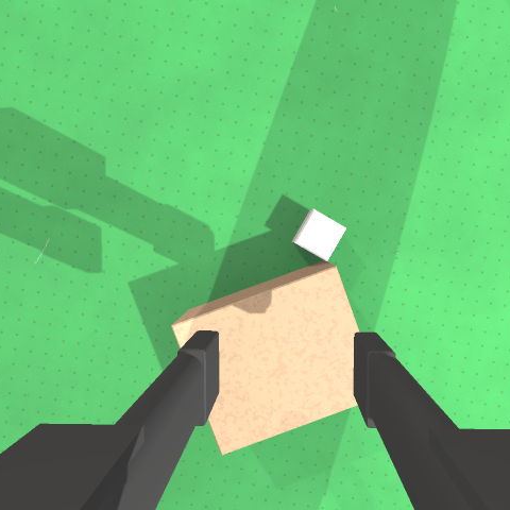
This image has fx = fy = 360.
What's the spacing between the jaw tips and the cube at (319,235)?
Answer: 8.9 cm
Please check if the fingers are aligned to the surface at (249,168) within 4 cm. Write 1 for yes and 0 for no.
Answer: 0
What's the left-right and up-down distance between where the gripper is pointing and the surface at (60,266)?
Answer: 14.5 cm to the left; 3.2 cm up
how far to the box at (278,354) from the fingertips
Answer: 5.1 cm
